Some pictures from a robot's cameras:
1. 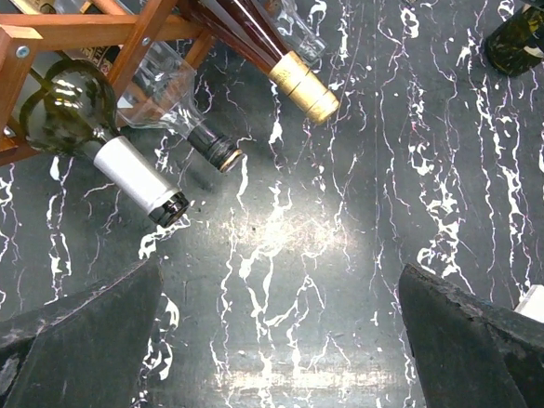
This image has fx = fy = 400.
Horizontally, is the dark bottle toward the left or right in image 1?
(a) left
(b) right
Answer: (b) right
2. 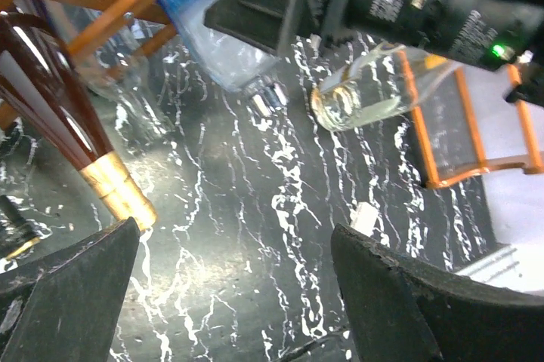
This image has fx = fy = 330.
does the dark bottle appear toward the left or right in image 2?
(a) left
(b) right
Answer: (a) left
